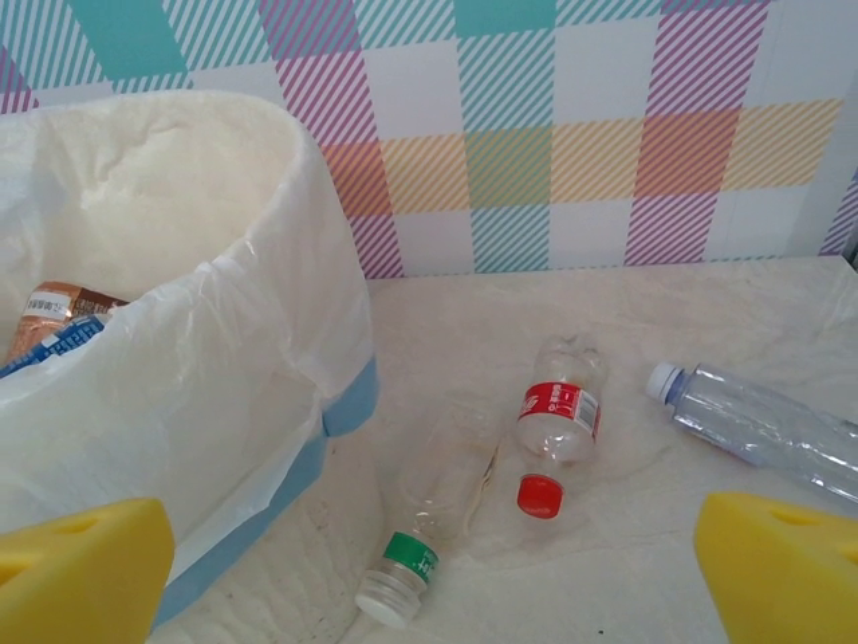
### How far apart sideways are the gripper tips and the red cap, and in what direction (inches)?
3.2in right to line up with the red cap.

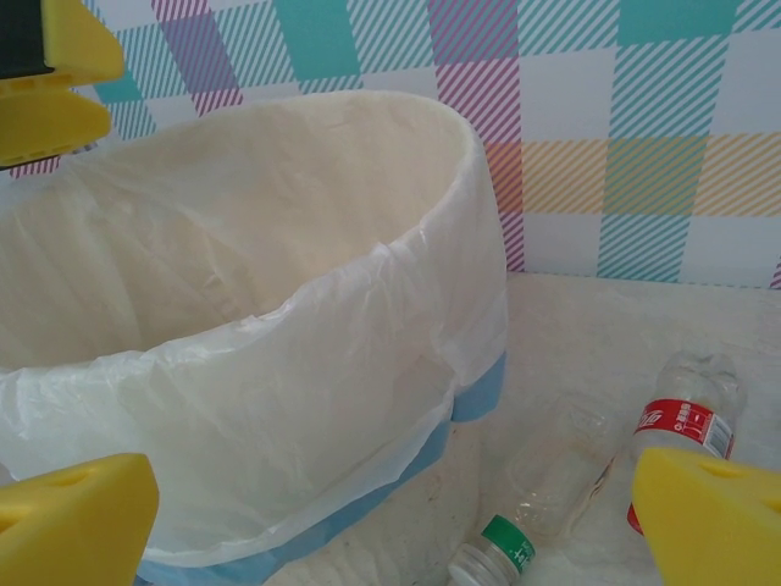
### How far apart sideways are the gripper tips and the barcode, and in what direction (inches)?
9.4in right to line up with the barcode.

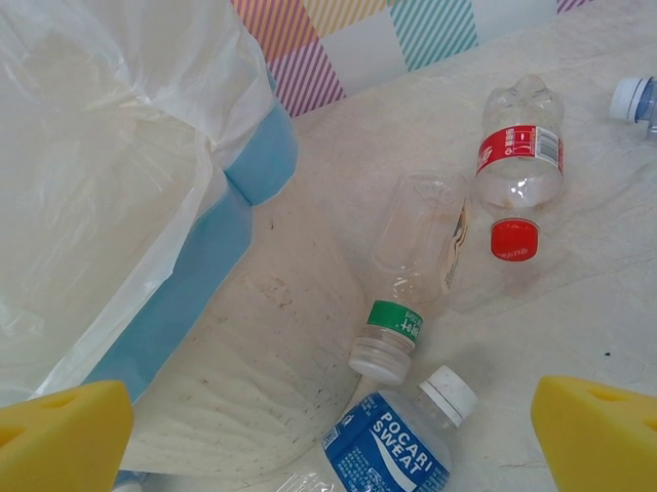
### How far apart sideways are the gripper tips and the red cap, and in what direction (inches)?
5.1in right to line up with the red cap.

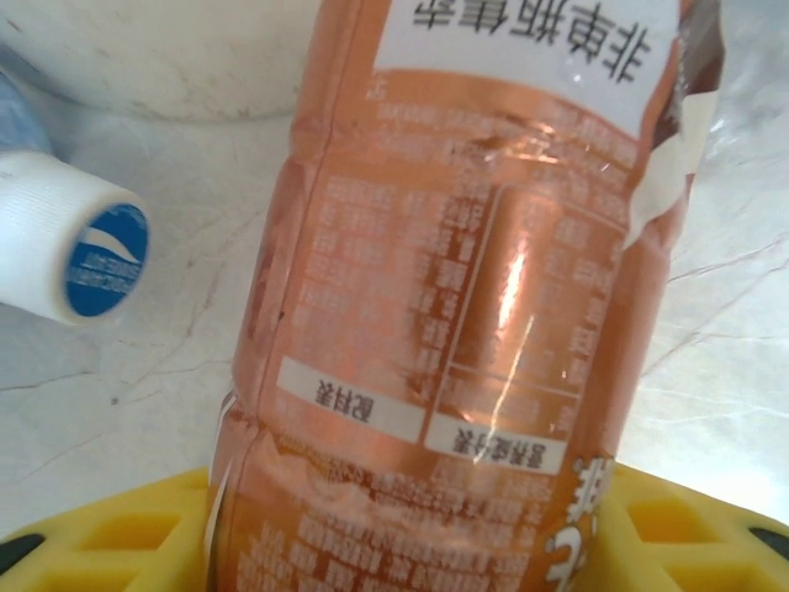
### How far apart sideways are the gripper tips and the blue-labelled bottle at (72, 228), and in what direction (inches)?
2.3in left to line up with the blue-labelled bottle at (72, 228).

